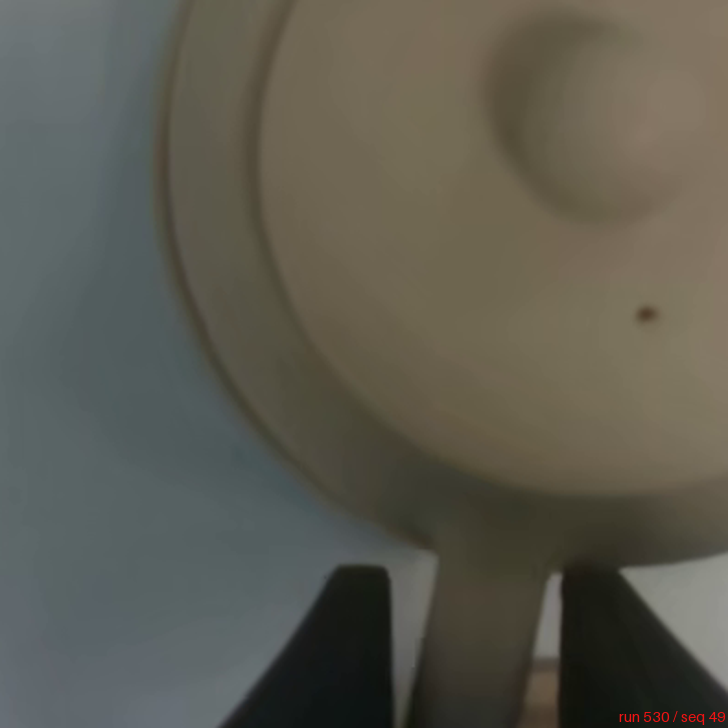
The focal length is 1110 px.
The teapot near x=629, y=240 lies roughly 4.7 centimetres from the fingertips.
